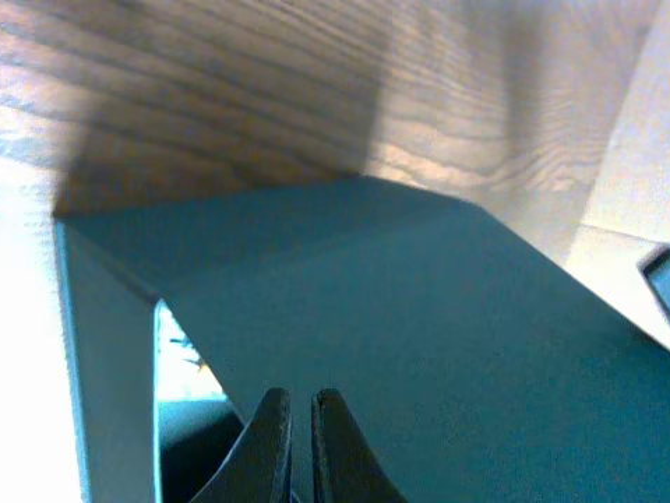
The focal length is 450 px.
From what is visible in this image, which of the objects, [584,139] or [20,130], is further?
[584,139]

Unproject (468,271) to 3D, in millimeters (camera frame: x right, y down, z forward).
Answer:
(61, 9, 212)

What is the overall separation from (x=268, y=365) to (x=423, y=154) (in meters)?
0.283

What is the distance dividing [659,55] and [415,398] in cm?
93.9

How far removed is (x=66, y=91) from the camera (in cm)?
16.1

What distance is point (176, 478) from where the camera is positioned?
26.1cm

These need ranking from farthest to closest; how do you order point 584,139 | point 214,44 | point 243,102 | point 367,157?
point 584,139
point 367,157
point 243,102
point 214,44

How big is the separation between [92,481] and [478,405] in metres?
0.188

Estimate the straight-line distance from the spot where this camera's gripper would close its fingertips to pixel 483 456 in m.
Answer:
0.064

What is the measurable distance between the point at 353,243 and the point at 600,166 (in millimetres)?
851

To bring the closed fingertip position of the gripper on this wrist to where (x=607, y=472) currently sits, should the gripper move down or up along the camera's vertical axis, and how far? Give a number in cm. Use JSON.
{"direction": "down", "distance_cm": 3.3}

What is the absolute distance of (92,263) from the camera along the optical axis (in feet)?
0.510

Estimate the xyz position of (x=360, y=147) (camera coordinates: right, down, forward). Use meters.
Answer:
(0.017, -0.070, 0.307)

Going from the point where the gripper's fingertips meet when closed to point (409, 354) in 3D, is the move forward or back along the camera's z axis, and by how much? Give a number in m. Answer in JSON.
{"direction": "forward", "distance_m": 0.059}

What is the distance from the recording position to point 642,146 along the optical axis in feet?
2.759

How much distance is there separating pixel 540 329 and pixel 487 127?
305 mm

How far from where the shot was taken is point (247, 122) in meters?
0.229

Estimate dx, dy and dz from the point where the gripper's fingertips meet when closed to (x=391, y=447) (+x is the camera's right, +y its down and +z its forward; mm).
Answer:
(22, 19, 27)

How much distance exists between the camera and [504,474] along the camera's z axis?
12.7 cm

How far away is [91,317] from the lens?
0.167m

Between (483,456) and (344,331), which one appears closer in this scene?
(483,456)

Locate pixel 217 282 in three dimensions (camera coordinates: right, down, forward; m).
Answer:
(-0.039, 0.010, 0.149)

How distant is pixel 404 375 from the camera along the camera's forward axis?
145 mm

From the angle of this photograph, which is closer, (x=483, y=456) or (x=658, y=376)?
(x=483, y=456)

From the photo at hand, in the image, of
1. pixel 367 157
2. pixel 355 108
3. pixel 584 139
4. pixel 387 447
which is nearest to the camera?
pixel 387 447

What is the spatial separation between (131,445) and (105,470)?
47mm

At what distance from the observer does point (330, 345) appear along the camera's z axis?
0.145 meters
